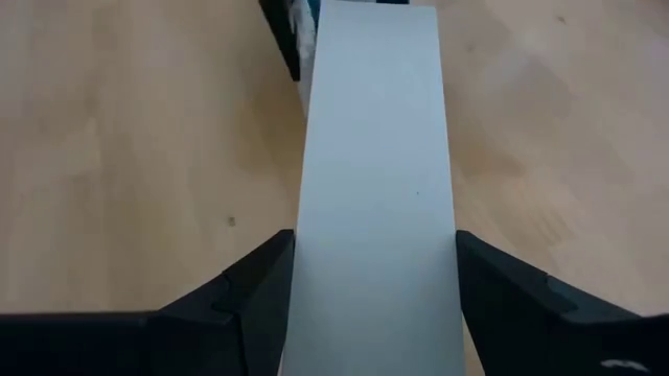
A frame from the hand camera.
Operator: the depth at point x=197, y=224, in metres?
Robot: roughly 0.169 metres
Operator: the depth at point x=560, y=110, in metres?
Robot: roughly 0.200 metres
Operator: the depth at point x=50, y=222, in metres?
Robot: roughly 0.171 metres
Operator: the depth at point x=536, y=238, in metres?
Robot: roughly 0.160 metres
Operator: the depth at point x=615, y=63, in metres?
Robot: roughly 0.220 metres
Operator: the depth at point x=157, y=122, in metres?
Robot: roughly 0.202 metres
